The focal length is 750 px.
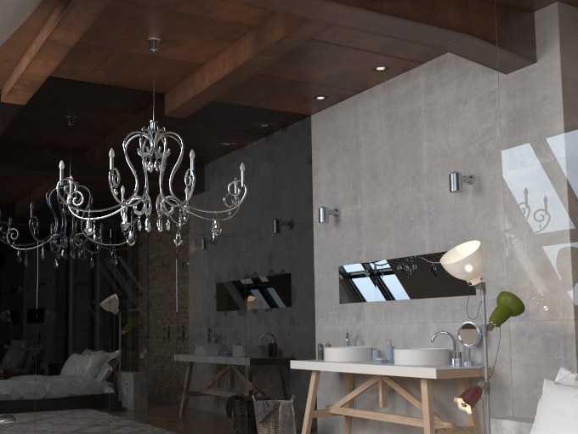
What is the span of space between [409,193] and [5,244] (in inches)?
140

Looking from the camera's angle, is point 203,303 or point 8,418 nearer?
point 8,418

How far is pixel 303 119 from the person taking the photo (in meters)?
8.20

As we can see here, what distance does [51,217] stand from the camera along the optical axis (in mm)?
6604

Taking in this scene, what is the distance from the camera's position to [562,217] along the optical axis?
4.64 meters

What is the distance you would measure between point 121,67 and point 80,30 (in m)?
1.57

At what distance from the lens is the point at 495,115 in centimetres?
601

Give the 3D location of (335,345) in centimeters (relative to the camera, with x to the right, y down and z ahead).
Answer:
(47, 130, 759)

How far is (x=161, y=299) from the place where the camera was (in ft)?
23.1

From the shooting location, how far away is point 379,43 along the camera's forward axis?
6277 mm

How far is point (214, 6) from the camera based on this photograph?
17.9 feet

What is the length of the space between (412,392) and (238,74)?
3099 millimetres

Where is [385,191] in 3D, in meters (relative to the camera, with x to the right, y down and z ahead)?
(0.89, -0.24, 7.09)

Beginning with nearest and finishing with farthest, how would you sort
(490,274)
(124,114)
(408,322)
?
(490,274) → (408,322) → (124,114)

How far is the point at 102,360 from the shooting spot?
6662 millimetres

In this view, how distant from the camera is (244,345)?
7.44 meters

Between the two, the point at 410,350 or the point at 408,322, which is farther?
the point at 408,322

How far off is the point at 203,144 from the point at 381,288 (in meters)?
2.25

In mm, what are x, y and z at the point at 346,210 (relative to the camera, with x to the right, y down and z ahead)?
(569, -60, 7587)

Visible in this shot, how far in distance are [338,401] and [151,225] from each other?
100 inches

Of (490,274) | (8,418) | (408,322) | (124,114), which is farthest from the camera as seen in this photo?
(124,114)

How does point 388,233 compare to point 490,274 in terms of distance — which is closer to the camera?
point 490,274

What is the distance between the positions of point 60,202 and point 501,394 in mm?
4043
